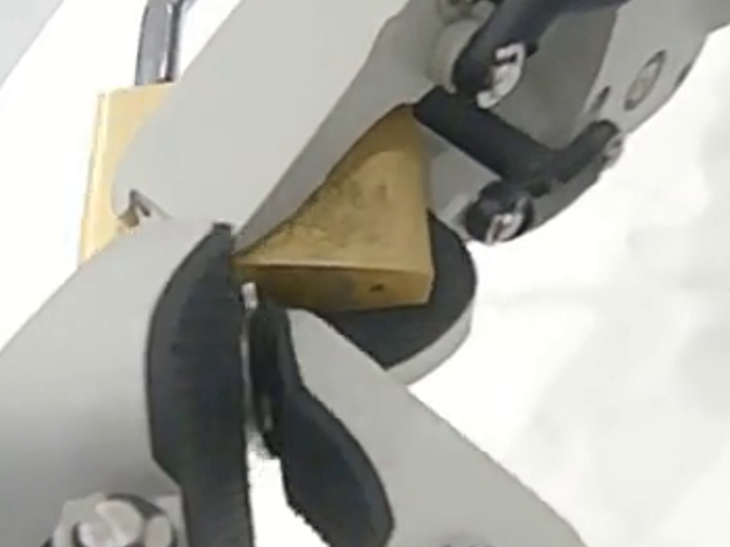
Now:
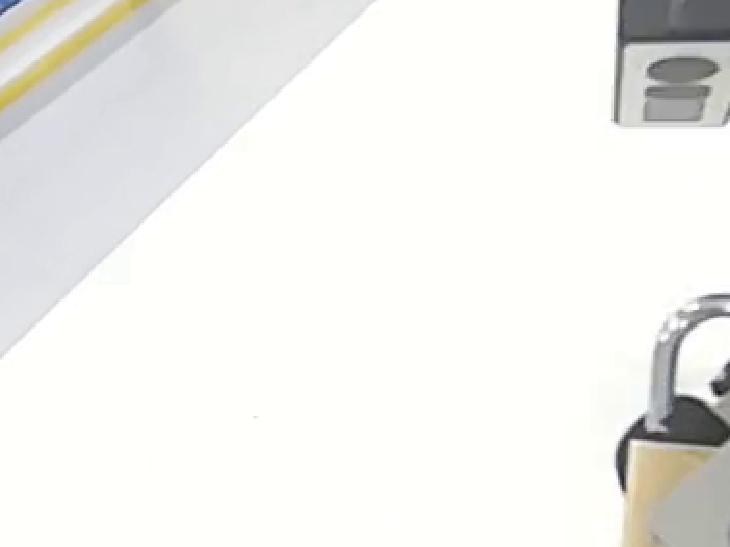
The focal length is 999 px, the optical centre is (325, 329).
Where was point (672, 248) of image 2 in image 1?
hidden
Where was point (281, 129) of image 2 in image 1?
out of view
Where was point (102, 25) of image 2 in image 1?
out of view
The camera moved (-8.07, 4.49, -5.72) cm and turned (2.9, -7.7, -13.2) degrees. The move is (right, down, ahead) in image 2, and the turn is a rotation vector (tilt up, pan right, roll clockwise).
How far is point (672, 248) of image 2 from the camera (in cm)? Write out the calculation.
Match in image 1: hidden, so can't triangulate
Estimated depth ≈ 43.6 cm
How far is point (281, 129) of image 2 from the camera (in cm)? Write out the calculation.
Match in image 1: out of view, so can't triangulate
Estimated depth ≈ 61.5 cm
